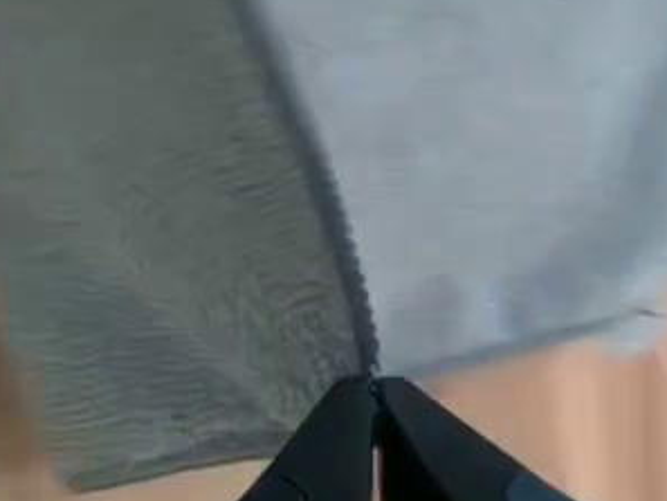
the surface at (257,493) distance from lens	2.7 in.
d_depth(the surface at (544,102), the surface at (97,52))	1.7 in.
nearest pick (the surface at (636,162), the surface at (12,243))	The surface at (12,243).
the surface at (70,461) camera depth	6.5 in.
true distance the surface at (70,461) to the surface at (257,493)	4.5 in.
